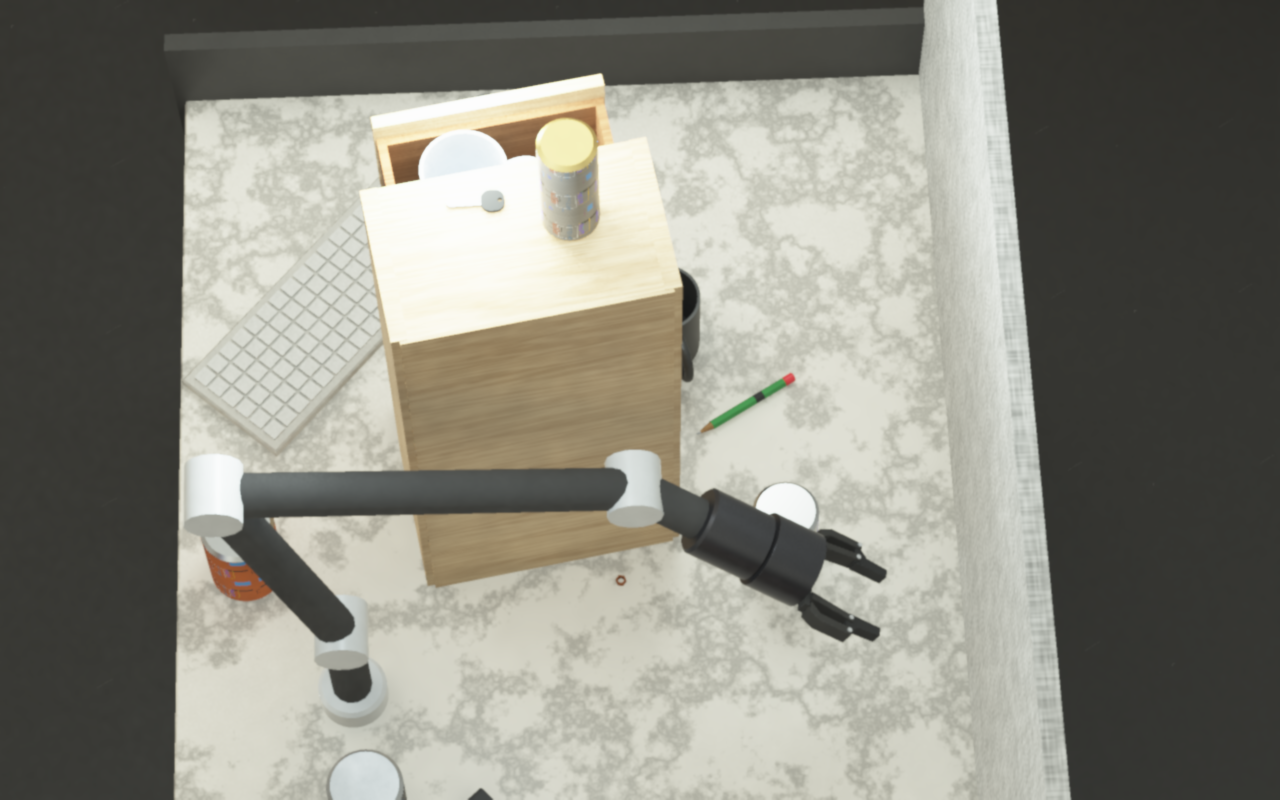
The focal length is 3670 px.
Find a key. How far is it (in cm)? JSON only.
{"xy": [485, 201], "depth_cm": 325.3}
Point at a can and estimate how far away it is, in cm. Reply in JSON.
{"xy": [568, 179], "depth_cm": 313.2}
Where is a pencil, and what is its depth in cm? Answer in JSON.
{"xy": [749, 403], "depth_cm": 377.5}
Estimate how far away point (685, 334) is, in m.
3.73
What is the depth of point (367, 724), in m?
3.63
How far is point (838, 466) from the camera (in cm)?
375.4
